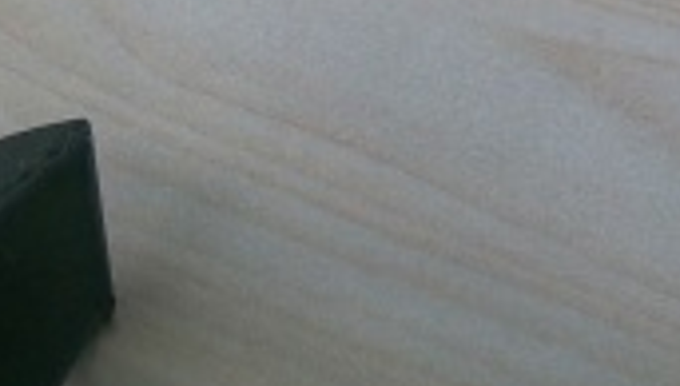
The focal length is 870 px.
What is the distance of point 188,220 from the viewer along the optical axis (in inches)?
4.13

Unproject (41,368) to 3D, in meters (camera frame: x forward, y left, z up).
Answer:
(0.080, 0.025, -0.015)

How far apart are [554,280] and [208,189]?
0.042 m

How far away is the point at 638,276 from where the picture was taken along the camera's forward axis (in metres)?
0.096

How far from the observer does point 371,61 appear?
109 mm

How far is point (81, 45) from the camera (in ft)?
0.378

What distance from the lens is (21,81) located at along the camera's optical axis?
11.4 centimetres

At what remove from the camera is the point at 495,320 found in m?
0.096

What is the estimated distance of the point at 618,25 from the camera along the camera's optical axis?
0.352 feet

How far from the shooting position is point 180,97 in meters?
0.111

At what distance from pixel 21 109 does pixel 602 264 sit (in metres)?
0.074

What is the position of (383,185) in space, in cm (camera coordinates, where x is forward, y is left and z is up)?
(10.4, -0.5, 0.1)

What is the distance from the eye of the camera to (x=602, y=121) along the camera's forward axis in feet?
0.338

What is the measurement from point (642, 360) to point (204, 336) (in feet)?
0.157

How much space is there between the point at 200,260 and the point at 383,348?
0.023 m

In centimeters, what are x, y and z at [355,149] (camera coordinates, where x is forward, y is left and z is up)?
(10.5, -0.2, 0.5)
